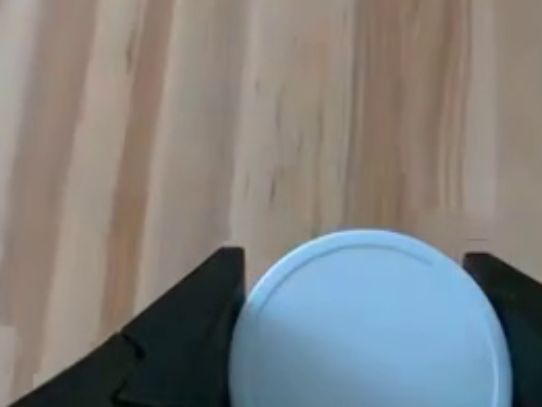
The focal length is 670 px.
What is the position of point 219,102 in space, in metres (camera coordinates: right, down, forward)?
(-0.027, -0.054, 0.359)

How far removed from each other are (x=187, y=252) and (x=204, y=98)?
0.272ft

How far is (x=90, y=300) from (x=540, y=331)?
290 millimetres

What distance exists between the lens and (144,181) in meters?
0.352

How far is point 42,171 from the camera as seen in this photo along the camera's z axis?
358mm

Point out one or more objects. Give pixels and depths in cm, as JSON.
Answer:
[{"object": "sixth white bottle", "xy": [370, 378], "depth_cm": 8.1}]

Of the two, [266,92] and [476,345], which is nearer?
[476,345]

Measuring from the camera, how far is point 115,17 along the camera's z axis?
377mm

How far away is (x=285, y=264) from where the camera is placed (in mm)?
86

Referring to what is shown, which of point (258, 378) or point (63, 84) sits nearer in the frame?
point (258, 378)

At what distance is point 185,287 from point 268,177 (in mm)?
257

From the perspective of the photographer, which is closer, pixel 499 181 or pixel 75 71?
pixel 499 181

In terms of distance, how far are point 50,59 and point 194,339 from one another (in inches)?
13.12

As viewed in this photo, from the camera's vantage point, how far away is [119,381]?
66 mm

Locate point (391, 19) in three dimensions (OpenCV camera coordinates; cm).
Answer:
(6.6, -10.1, 36.2)

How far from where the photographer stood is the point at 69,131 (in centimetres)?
36.2

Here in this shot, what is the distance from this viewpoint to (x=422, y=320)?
3.26 inches

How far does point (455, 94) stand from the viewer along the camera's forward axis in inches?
13.73
